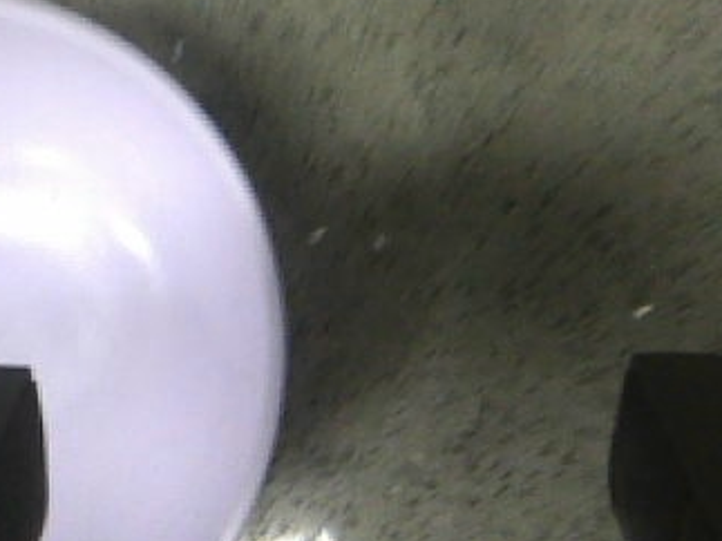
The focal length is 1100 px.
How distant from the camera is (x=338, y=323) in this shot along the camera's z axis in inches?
10.00

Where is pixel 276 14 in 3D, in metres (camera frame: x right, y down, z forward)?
(-0.020, -0.061, 0.259)

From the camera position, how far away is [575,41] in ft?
0.842

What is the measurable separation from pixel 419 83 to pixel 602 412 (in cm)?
8.4

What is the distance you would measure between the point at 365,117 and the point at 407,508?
0.288ft

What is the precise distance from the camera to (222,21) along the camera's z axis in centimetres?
25.9

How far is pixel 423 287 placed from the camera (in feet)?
0.834

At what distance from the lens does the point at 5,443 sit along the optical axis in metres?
0.100

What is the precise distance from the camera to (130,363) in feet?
0.767

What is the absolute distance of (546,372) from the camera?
0.252m

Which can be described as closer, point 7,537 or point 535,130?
point 7,537

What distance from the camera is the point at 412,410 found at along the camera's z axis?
0.829 feet

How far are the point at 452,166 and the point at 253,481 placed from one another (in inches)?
3.67

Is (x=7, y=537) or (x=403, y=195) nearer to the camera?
(x=7, y=537)

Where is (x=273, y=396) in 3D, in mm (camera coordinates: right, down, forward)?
(-15, 22, 197)

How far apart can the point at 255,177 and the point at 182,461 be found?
71mm

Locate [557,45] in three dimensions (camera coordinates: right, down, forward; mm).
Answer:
(46, -52, 257)

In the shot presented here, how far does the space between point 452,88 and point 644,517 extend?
163 millimetres

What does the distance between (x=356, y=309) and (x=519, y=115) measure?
0.059 m

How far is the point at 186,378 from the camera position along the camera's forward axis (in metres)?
0.223
